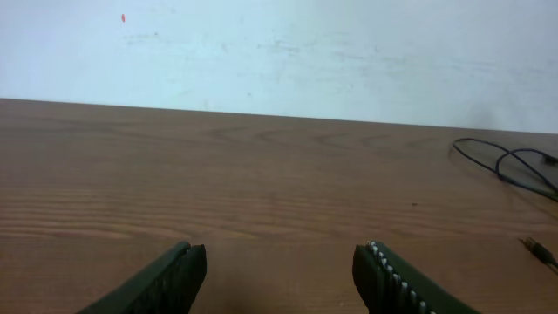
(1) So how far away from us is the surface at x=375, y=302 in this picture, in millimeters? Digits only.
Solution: 85
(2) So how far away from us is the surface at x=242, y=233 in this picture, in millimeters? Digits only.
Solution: 324
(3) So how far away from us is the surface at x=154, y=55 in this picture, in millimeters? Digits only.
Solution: 534
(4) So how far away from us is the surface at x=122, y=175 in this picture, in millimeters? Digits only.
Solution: 385
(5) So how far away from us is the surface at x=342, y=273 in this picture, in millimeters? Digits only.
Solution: 294
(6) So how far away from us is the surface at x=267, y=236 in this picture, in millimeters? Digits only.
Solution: 325
